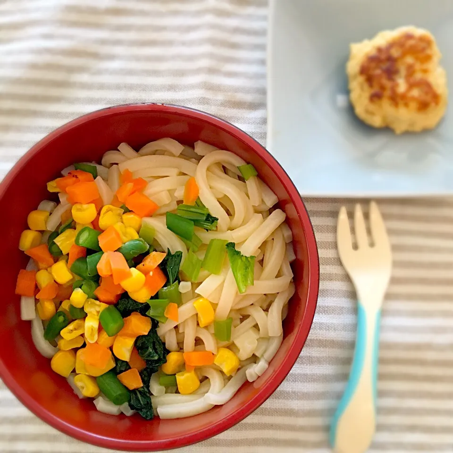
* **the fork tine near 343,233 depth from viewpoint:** 28.9 cm
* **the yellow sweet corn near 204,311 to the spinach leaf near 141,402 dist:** 4.1 cm
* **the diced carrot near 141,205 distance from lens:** 26.0 cm
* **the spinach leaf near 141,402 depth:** 25.4 cm
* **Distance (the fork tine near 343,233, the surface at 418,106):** 6.2 cm
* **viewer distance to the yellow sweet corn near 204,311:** 25.4 cm
